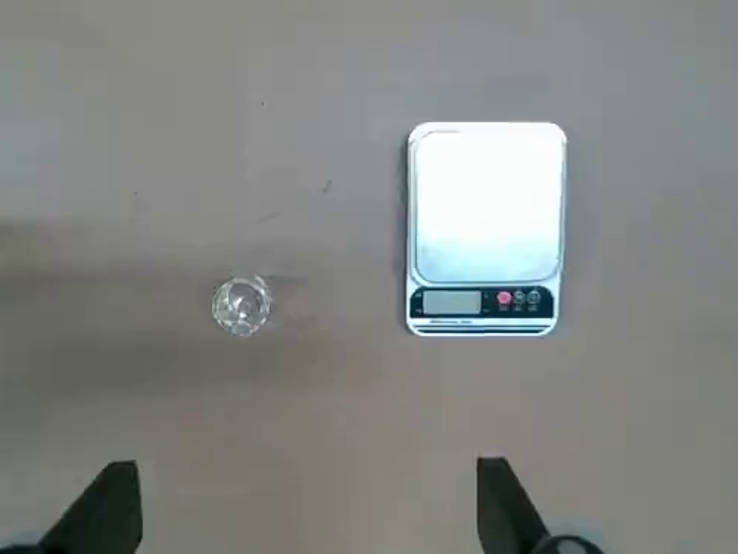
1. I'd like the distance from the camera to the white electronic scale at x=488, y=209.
about 529 mm
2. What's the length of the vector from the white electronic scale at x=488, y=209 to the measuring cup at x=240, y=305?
about 257 mm
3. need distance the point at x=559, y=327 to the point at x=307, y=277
about 256 mm
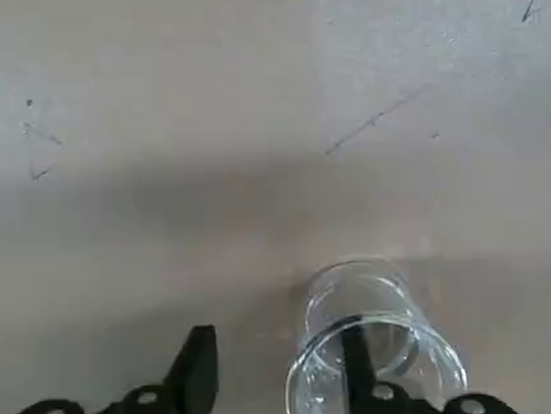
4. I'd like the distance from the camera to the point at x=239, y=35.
about 182 mm
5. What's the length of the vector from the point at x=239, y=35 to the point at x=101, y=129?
about 64 mm
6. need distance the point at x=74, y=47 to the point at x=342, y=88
about 103 mm
